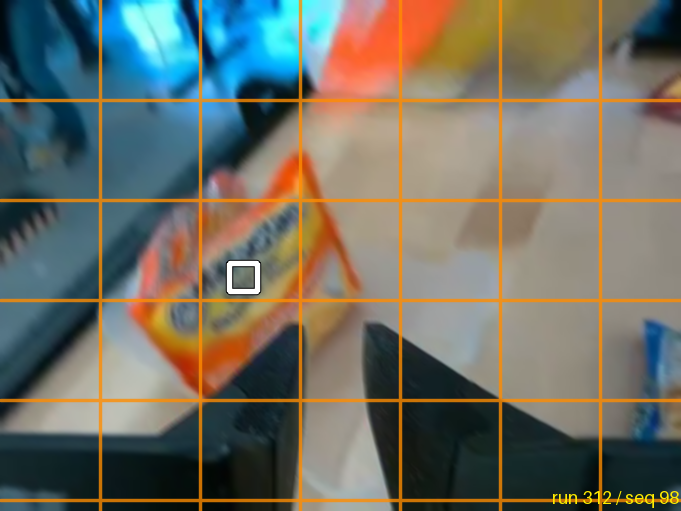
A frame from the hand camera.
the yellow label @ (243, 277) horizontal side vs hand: left
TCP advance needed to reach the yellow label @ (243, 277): 137 mm
